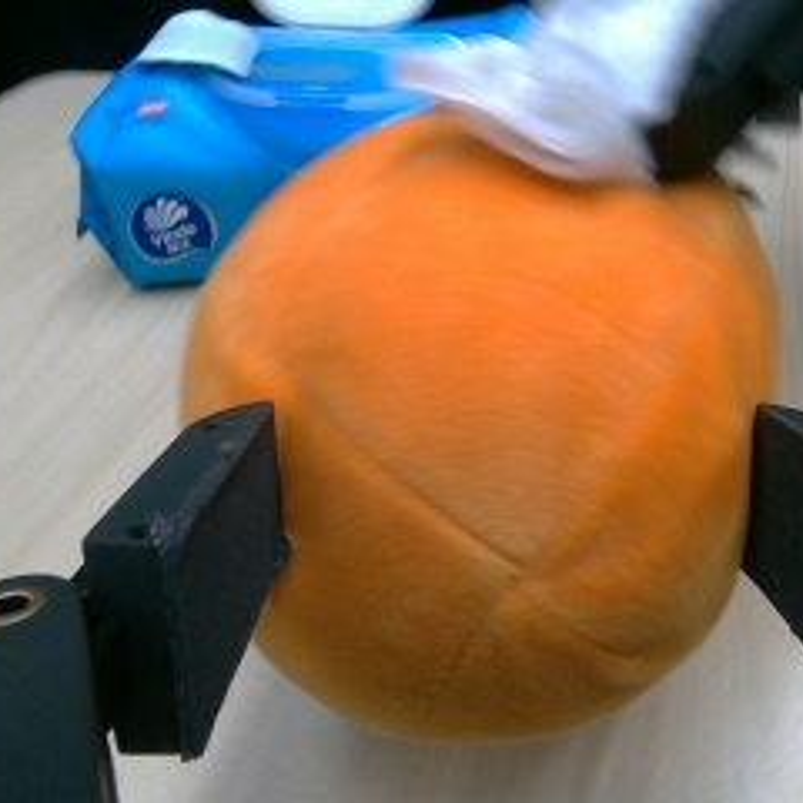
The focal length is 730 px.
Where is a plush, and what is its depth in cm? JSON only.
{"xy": [493, 326], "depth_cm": 8.5}
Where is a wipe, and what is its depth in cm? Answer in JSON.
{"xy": [560, 92], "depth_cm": 10.6}
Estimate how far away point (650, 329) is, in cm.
10.2
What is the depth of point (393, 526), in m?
0.084
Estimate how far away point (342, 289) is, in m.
0.090
